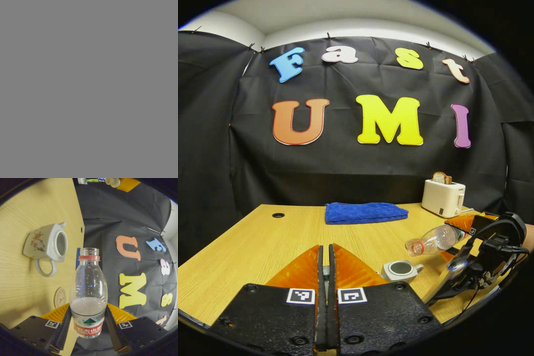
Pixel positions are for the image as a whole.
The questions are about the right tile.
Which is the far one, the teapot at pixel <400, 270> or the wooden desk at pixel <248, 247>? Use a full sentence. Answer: Ranking the teapot at pixel <400, 270> and the wooden desk at pixel <248, 247> by depth, the farther comes out as the wooden desk.
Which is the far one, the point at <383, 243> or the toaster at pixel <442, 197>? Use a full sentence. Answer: Ranking the point at <383, 243> and the toaster at pixel <442, 197> by depth, the farther comes out as the toaster at pixel <442, 197>.
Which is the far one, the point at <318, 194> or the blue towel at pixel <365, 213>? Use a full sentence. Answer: Ranking the point at <318, 194> and the blue towel at pixel <365, 213> by depth, the farther comes out as the point at <318, 194>.
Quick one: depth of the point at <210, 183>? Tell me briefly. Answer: The point at <210, 183> is at a depth of 50.5 centimeters.
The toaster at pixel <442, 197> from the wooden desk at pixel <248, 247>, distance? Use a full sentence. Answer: From the toaster at pixel <442, 197> to the wooden desk at pixel <248, 247> it is 70.5 centimeters.
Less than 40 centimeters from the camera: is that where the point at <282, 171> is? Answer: nope
